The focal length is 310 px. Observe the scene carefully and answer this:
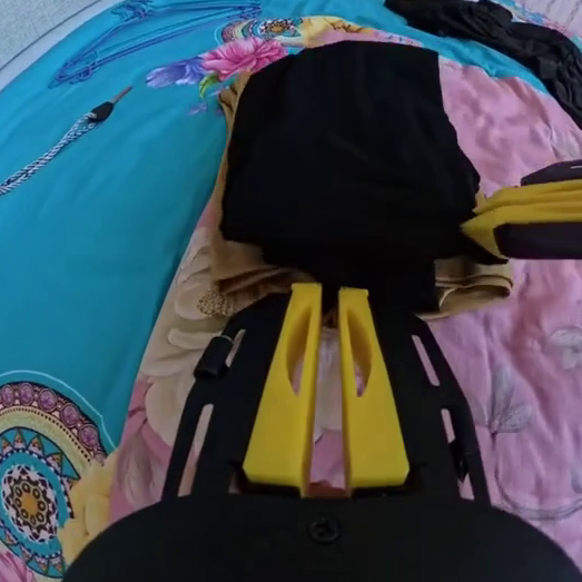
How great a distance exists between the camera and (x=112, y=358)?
24.8 cm

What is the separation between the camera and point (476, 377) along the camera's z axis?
0.226 metres

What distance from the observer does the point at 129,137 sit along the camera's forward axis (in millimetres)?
364

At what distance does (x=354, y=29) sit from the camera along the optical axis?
0.499 metres

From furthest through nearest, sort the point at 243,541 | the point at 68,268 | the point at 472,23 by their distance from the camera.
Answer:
the point at 472,23, the point at 68,268, the point at 243,541

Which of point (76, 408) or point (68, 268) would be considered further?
point (68, 268)

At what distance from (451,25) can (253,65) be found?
52.4 centimetres

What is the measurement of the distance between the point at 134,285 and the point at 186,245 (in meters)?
0.062

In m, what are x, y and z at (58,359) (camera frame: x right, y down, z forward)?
(-0.217, 0.063, 0.245)

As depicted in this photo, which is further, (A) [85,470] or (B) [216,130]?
(B) [216,130]

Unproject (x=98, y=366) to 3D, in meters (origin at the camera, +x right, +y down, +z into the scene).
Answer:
(-0.170, 0.065, 0.245)

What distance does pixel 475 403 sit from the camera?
21.6cm

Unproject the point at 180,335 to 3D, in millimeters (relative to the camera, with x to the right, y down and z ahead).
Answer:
(-90, 36, 247)

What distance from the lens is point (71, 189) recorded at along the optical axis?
1.077 feet

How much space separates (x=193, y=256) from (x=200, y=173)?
0.361ft

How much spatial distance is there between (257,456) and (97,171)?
40.5 centimetres

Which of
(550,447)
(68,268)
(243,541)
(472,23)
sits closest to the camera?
(243,541)

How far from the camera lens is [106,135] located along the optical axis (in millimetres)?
370

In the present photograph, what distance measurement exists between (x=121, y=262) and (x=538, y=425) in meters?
0.411

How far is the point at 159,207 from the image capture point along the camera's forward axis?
0.313 m

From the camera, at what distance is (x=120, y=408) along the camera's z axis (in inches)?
9.04

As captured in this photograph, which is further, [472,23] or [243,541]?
[472,23]

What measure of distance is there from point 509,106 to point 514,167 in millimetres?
175
